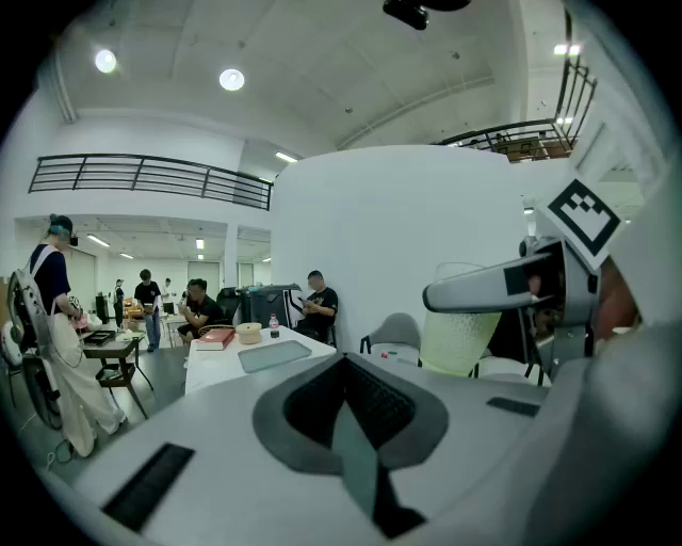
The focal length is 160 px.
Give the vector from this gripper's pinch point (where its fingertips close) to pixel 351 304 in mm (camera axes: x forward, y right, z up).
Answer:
(1740, 106, -310)

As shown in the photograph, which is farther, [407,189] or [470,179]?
[407,189]

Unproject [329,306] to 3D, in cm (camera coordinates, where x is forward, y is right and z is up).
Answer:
(182.1, -13.3, -38.3)

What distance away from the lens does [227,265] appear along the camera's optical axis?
2.85m

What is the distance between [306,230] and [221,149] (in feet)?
11.05

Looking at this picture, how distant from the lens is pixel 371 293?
65.97 inches

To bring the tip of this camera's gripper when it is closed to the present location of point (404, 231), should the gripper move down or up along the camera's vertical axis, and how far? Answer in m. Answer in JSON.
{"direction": "up", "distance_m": 0.449}

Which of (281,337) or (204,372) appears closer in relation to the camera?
(204,372)

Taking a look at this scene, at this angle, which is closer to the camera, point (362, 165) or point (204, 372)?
point (204, 372)

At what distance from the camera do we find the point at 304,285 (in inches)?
98.10

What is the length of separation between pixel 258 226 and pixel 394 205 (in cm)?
306.7

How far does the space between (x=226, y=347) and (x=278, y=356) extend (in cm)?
37.3

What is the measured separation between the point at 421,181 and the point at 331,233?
1.23 metres

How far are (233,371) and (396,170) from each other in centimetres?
205.8

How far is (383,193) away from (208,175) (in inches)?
147.81

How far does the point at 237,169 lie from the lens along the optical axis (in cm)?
312.0

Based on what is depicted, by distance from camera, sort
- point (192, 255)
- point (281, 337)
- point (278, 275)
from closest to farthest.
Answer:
1. point (281, 337)
2. point (278, 275)
3. point (192, 255)

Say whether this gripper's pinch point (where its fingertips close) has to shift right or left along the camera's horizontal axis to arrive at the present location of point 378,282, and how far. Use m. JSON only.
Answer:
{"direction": "right", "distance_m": 0.377}

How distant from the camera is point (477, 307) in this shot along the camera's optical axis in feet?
0.26

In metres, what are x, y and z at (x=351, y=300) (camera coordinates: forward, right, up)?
(1.852, 0.114, -0.313)

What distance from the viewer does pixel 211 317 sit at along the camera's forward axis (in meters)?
1.65

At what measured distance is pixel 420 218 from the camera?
134.0cm

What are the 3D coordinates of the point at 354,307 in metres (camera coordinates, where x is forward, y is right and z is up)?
(1.817, 0.149, -0.395)

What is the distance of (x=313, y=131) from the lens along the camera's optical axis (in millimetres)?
4426

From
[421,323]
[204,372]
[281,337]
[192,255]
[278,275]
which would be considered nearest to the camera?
[204,372]

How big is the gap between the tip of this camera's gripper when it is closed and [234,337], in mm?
1202

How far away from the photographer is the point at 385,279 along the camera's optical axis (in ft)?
5.16
